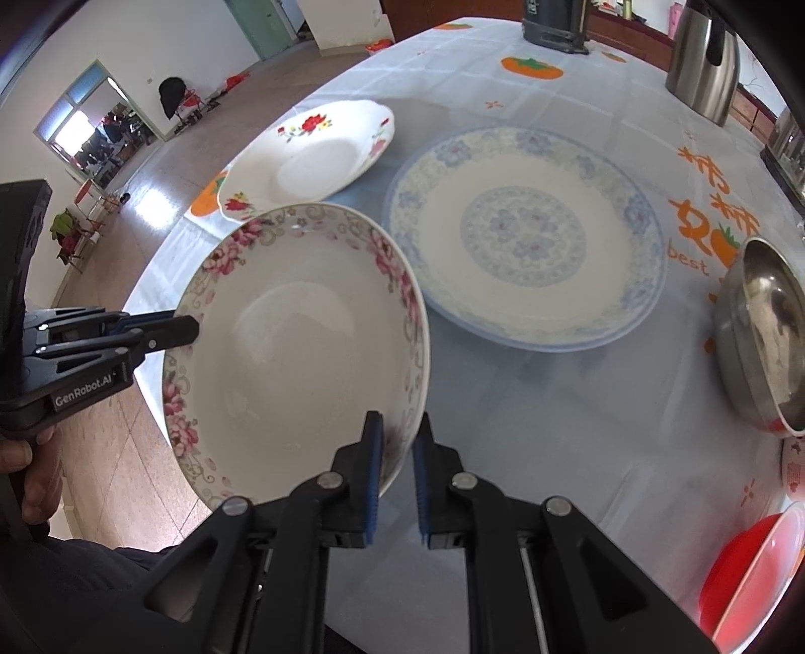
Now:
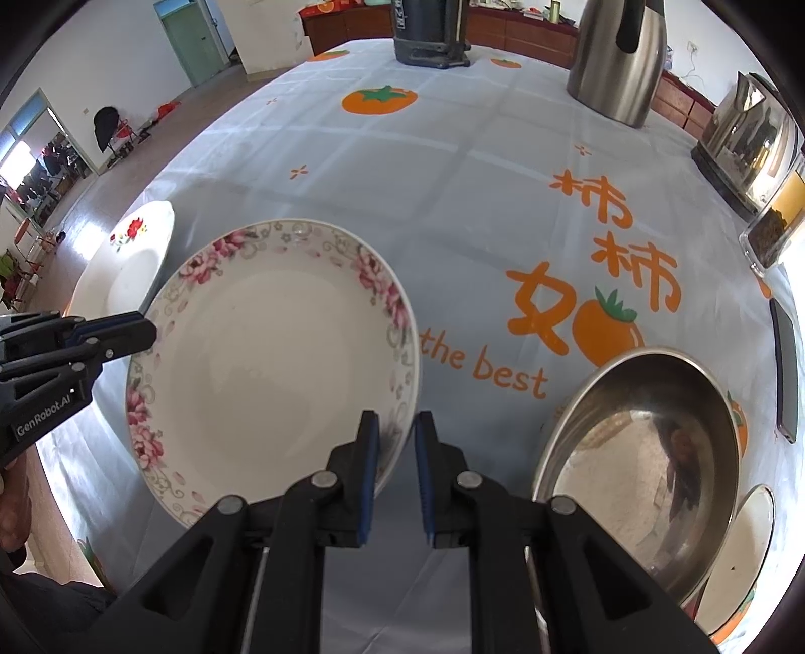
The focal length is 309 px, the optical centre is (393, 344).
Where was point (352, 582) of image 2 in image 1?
[617, 407]
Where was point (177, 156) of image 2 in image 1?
[329, 85]
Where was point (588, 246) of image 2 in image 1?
[708, 197]
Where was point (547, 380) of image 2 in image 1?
[705, 267]
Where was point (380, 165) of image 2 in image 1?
[563, 114]
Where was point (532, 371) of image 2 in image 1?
[697, 260]
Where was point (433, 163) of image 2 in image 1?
[601, 122]
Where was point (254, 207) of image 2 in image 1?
[463, 120]
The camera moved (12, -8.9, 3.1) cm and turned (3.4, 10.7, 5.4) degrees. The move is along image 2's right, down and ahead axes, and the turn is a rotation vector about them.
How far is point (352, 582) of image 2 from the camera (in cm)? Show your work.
Match in image 1: (617, 407)
Lens distortion: too large to triangulate
Depth by eye ≈ 12.2 cm
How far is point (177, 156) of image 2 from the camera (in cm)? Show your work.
Match in image 1: (329, 85)
Lens distortion: too large to triangulate
Depth by eye ≈ 30.9 cm
